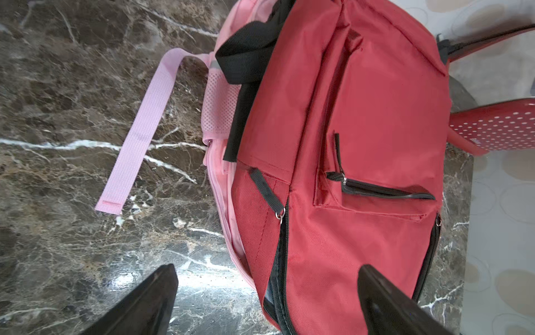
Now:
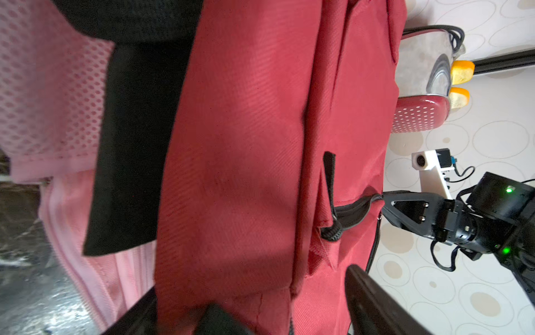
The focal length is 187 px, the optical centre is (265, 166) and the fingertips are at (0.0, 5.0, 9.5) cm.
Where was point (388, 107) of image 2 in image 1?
[435, 112]
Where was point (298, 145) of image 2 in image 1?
[299, 122]
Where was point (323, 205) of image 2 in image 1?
[327, 160]
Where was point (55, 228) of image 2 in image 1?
[209, 163]
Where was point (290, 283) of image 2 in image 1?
[290, 183]
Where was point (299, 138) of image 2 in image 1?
[301, 119]
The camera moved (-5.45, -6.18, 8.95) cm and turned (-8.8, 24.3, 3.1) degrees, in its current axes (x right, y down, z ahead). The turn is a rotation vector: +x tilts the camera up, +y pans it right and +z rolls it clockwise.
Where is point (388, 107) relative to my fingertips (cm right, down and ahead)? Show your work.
In image 1: (435, 112)
Lens distortion: small
Corrected for the turn = (435, 112) rotated by (8.8, -24.3, -3.1) degrees = (327, 90)
Parallax in x = 327 − 388 = -61 px
Pixels from centre = 327 − 265 = 62 px
Depth = (focal length × move right − pixels from centre × move ahead) / parallax = (187 × (-5.45) − 62 × 8.95) / (-61) = (-1019.15 − 554.9) / (-61) = -1574.05 / (-61) = 25.8 cm
Right of the camera ≈ 17.0 cm
Down from the camera ≈ -7.7 cm
From the fingertips = (right, down, depth) − fingertips = (17.0, -7.7, 25.8) − (0.0, 5.0, 9.5) = (17.0, -12.7, 16.3) cm
Between the fingers? no
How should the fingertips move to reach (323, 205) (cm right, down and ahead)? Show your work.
In image 1: (327, 160)
Lens distortion: small
Corrected for the turn = (327, 160) rotated by (8.8, -24.3, -3.1) degrees = (245, 130)
Parallax in x = 245 − 323 = -78 px
Pixels from centre = 245 − 265 = -20 px
Depth = (focal length × move right − pixels from centre × move ahead) / parallax = (187 × (-5.45) − (-20) × 8.95) / (-78) = (-1019.15 − (-179)) / (-78) = -840.15 / (-78) = 10.8 cm
Right of the camera ≈ 3.4 cm
Down from the camera ≈ 2.1 cm
From the fingertips = (right, down, depth) − fingertips = (3.4, 2.1, 10.8) − (0.0, 5.0, 9.5) = (3.4, -2.9, 1.3) cm
Between the fingers? no
